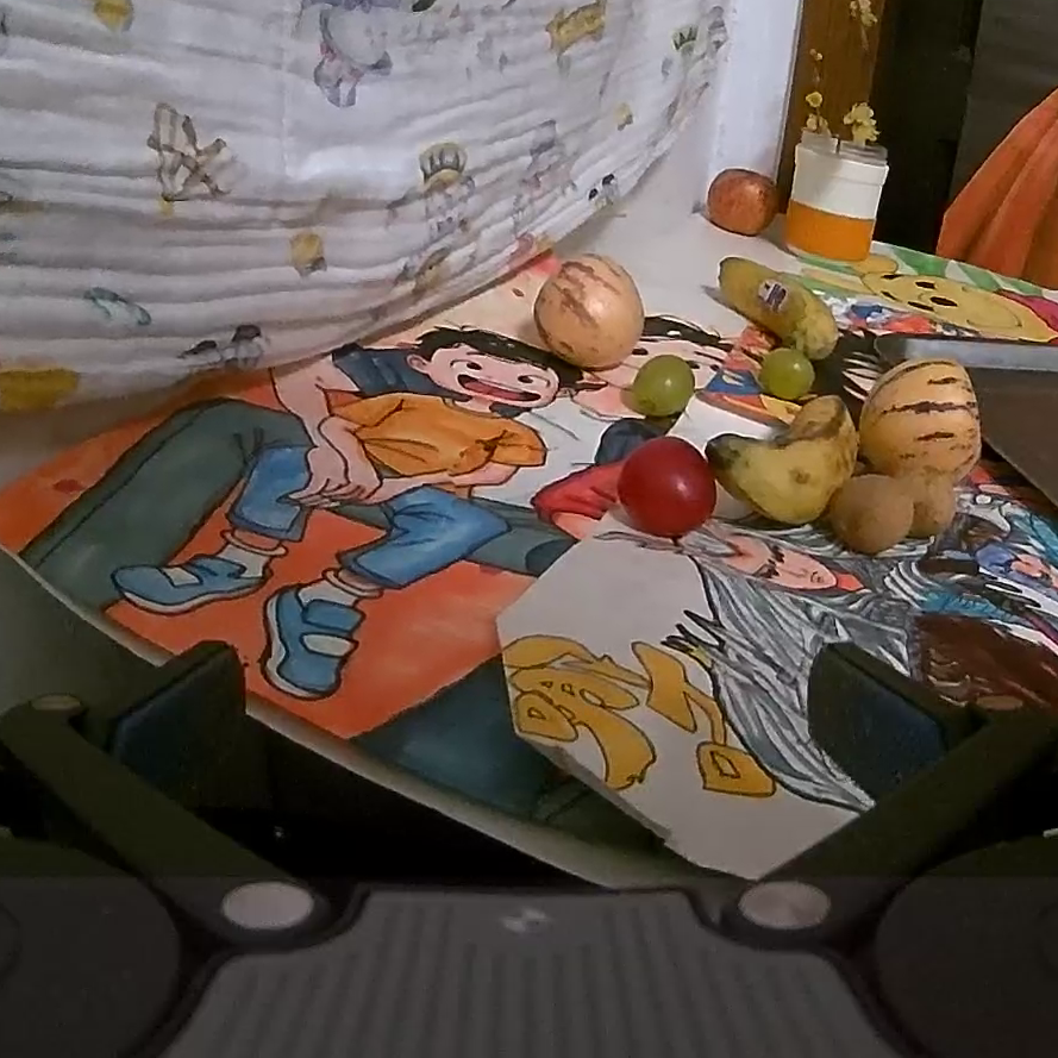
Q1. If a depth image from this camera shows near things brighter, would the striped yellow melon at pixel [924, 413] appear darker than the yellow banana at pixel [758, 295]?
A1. no

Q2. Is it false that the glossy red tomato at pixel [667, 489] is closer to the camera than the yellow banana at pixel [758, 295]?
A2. no

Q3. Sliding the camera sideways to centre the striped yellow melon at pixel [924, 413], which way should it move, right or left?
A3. right

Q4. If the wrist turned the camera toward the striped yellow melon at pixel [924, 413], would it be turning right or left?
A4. right

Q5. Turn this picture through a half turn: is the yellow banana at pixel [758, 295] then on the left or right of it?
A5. left

